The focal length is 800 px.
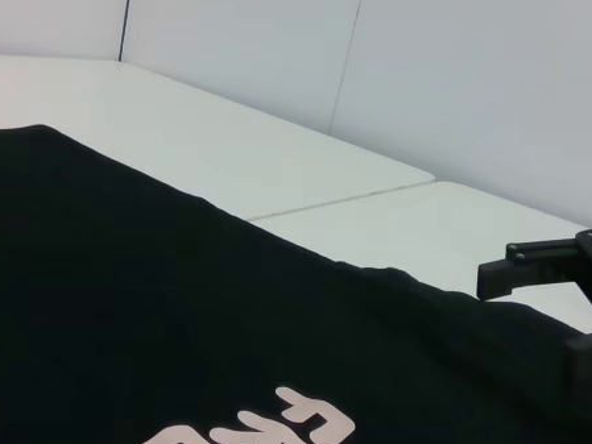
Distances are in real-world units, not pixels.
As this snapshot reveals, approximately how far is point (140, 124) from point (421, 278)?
14.92 inches

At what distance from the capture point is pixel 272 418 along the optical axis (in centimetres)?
38.2

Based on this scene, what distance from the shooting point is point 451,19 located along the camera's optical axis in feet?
2.911

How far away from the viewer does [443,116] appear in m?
0.912

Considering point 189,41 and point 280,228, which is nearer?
point 280,228

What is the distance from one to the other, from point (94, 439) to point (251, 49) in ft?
2.481

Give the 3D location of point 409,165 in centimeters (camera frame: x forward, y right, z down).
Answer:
(93.4, 13.1, -6.6)

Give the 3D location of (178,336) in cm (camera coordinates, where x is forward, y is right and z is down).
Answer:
(43.5, -6.4, 6.2)

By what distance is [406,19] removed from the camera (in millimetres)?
913

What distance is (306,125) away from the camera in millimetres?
1005

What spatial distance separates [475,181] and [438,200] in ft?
0.339

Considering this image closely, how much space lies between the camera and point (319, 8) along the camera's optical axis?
96.6 cm

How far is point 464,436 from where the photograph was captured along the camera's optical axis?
1.320 feet

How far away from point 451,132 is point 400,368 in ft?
1.655

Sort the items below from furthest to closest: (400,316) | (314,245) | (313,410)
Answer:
(314,245) > (400,316) > (313,410)

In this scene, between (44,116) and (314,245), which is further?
(44,116)

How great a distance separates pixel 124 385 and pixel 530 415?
0.214 meters

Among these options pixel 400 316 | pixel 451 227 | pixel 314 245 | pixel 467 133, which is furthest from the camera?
pixel 467 133

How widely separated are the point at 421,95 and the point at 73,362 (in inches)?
24.61

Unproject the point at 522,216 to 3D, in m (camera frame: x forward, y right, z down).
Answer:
(0.837, 0.233, -0.006)

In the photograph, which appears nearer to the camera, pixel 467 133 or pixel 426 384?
pixel 426 384

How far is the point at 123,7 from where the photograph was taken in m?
1.106

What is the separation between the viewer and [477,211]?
0.817m
